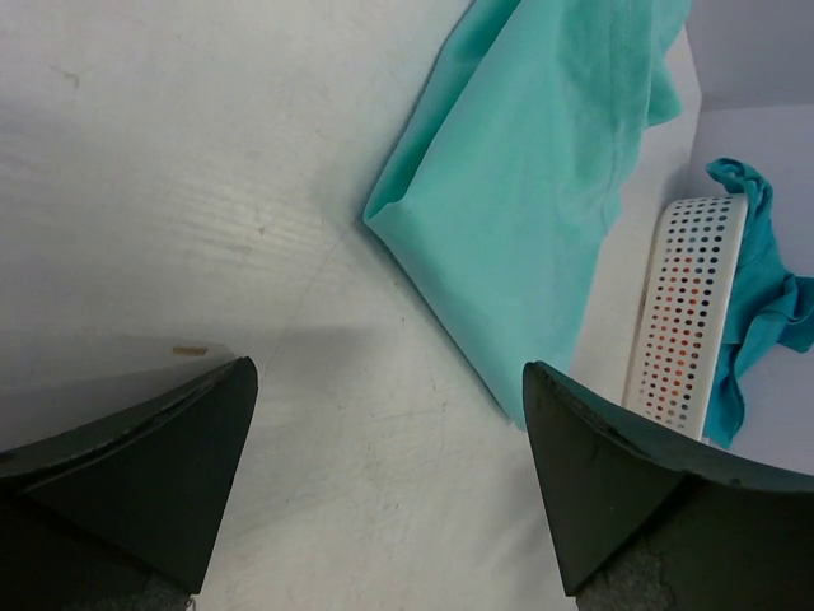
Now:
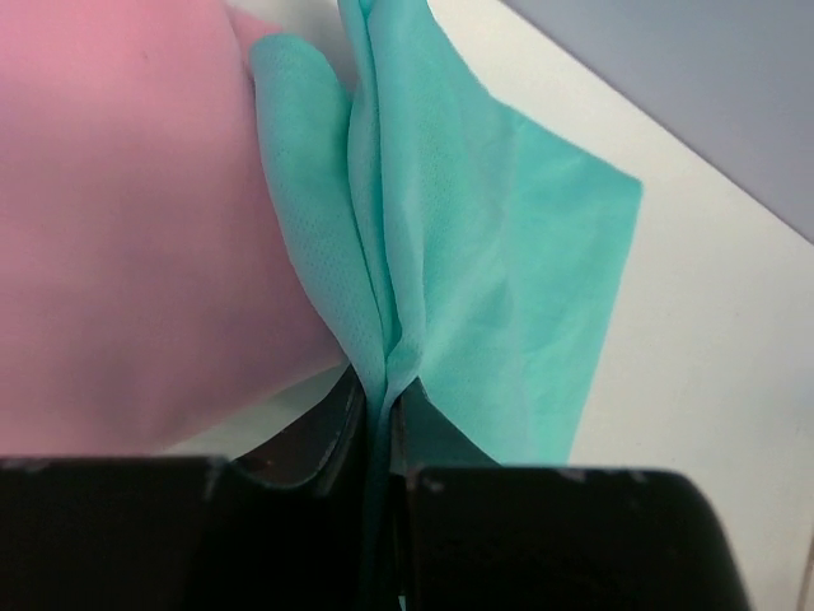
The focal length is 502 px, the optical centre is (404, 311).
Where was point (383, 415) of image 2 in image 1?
on the gripper
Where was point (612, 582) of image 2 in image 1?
on the gripper
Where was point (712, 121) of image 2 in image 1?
out of view
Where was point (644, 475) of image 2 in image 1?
on the gripper
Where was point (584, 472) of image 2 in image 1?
on the gripper
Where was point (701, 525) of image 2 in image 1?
on the gripper
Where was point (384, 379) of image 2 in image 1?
on the gripper
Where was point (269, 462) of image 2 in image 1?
on the gripper
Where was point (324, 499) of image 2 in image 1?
on the gripper
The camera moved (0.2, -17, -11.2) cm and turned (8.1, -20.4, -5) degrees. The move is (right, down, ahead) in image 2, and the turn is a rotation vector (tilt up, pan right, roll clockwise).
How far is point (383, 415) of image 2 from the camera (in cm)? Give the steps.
Match in image 1: it moves with the camera, so can't triangulate
Estimated depth ≈ 10.2 cm
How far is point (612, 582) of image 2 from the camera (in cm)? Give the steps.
Match in image 1: it moves with the camera, so can't triangulate
Estimated depth ≈ 2.8 cm
